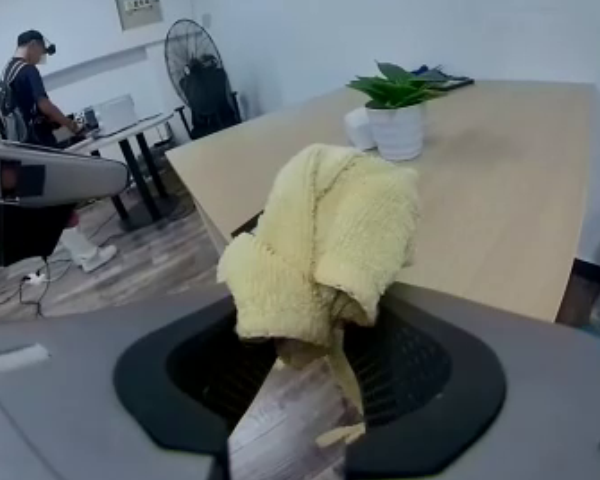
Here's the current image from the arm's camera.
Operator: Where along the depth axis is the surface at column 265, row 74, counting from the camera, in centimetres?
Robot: 186.7
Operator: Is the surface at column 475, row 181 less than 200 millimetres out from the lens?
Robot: No
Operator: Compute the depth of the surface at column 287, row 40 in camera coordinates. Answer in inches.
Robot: 56.4
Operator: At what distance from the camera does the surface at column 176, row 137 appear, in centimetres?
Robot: 272.7
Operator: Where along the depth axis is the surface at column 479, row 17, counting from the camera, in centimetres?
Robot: 59.3
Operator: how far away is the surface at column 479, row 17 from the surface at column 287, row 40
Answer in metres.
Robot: 1.247
